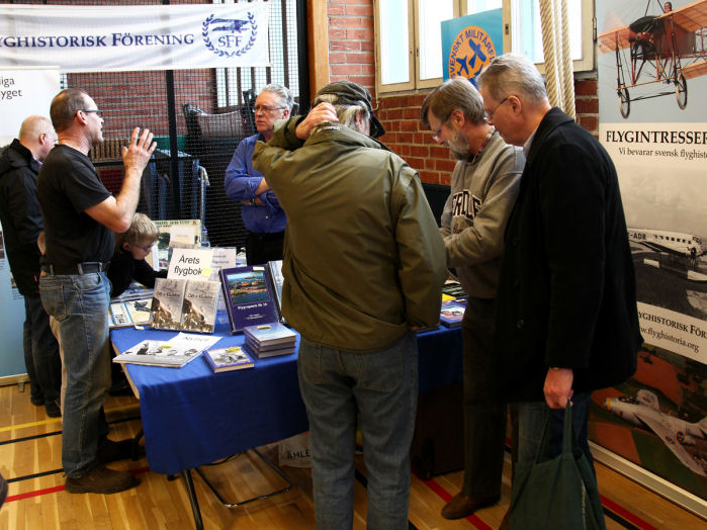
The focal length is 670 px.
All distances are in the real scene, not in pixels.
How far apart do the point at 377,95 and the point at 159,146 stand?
1.56 metres

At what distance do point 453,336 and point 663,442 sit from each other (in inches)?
36.7

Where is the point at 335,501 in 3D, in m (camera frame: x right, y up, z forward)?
(-0.06, -0.77, 2.19)

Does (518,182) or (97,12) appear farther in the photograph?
(97,12)

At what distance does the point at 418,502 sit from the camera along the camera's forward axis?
2.77 metres

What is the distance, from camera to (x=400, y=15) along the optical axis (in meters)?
4.50

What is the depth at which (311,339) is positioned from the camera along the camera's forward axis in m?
2.07

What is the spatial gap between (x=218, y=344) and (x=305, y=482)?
79 cm

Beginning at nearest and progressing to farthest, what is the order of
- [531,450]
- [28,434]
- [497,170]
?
[531,450] → [497,170] → [28,434]

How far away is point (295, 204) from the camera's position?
1.98 metres

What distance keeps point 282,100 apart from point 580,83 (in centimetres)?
143

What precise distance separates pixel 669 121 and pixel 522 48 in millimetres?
1074

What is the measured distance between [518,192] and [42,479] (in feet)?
8.27

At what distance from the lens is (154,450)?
2.26 metres

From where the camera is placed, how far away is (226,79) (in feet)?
16.5

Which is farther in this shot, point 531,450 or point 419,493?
point 419,493

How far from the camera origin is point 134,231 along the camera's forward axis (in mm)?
3239

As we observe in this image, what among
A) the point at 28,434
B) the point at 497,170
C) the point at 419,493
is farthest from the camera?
the point at 28,434

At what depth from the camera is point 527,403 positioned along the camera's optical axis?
1945mm

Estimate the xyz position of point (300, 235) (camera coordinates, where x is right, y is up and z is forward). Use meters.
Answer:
(-0.16, 0.09, 2.01)

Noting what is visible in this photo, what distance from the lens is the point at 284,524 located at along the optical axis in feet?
8.73

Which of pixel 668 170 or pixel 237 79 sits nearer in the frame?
pixel 668 170

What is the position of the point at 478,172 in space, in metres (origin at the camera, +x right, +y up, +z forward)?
(0.44, 0.33, 2.36)
